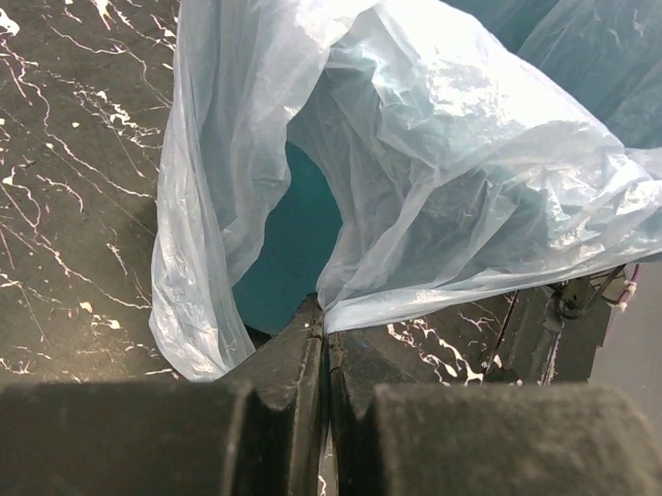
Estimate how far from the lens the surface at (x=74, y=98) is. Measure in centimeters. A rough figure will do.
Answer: about 35 centimeters
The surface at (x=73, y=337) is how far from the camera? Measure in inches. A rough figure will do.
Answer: about 12 inches
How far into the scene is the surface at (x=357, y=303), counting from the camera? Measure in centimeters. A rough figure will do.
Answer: about 11 centimeters
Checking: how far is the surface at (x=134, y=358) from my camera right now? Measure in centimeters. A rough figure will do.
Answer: about 30 centimeters
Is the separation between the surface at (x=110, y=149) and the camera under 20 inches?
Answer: yes
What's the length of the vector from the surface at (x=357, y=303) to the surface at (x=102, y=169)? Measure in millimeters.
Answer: about 304 millimeters
